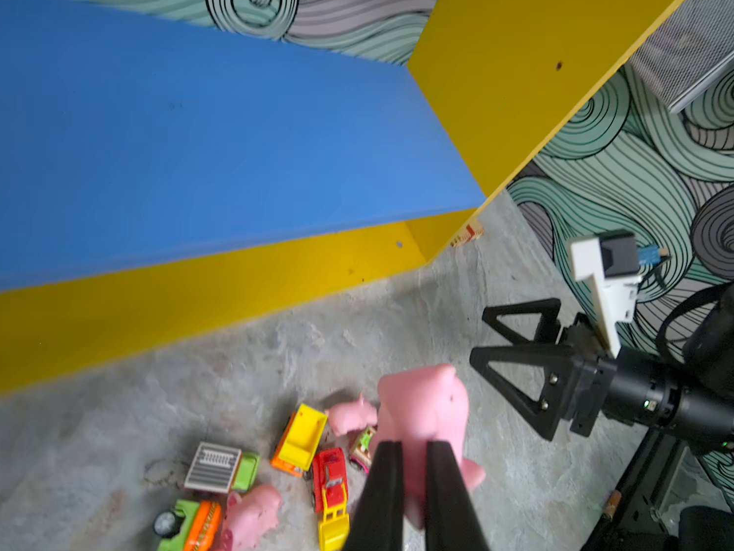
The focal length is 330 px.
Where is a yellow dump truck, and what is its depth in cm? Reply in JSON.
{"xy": [303, 433], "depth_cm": 28.2}
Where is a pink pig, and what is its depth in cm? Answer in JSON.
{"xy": [250, 519], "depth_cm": 23.4}
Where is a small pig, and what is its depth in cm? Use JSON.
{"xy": [352, 415], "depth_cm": 30.5}
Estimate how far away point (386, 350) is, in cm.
38.7
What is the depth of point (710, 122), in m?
0.492
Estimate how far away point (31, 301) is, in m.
0.255
